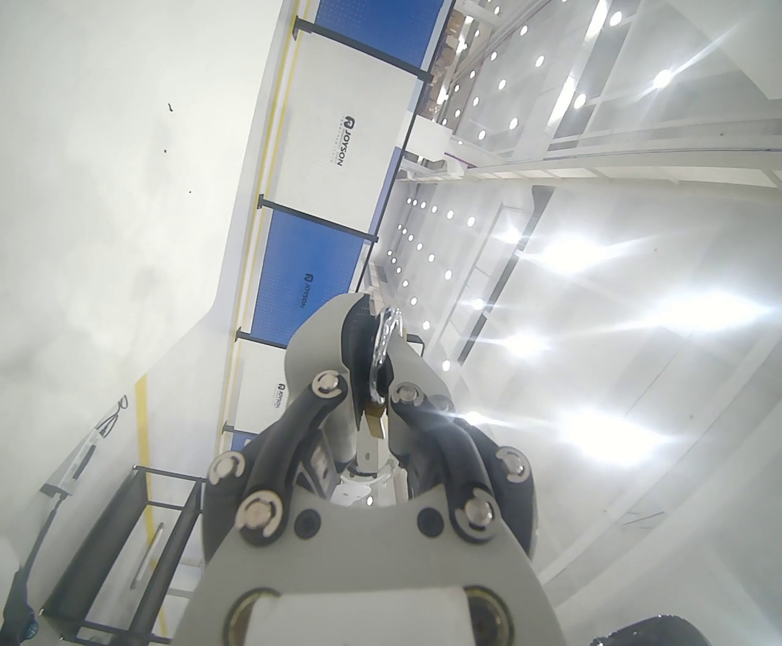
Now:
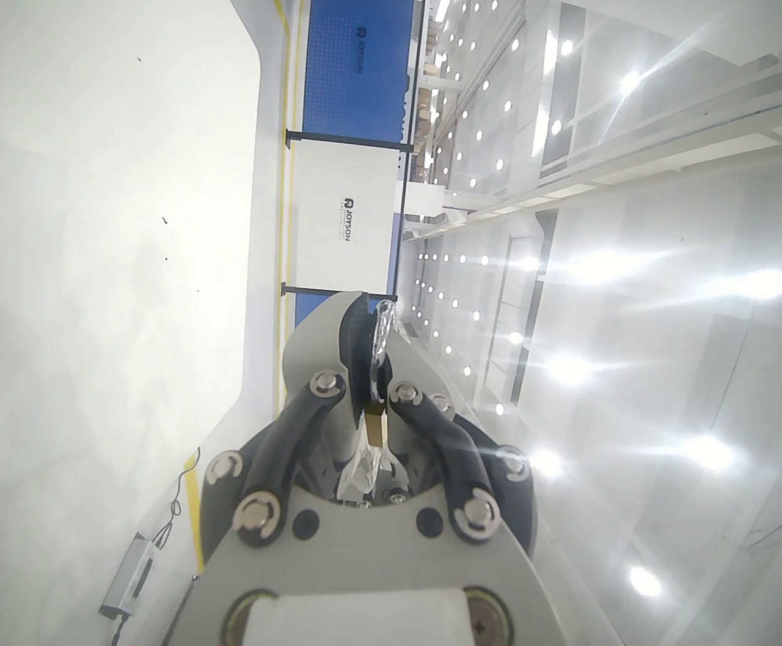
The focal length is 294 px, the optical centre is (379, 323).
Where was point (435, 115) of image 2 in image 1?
[462, 46]
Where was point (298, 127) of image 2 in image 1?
[310, 17]
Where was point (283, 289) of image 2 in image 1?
[261, 201]
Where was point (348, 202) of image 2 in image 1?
[349, 121]
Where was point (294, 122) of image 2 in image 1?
[307, 9]
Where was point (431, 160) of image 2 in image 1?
[446, 97]
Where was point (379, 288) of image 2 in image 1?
[361, 225]
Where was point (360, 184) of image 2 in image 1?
[366, 104]
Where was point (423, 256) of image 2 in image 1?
[411, 200]
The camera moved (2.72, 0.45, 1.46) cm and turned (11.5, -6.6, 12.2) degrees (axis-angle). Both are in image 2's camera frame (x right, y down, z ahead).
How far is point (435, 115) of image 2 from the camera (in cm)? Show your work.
Match in image 1: (462, 46)
Lens distortion: too large to triangulate
Depth by eye ≈ 823.4 cm
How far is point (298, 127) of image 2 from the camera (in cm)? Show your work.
Match in image 1: (310, 17)
Lens distortion: too large to triangulate
Depth by eye ≈ 256.0 cm
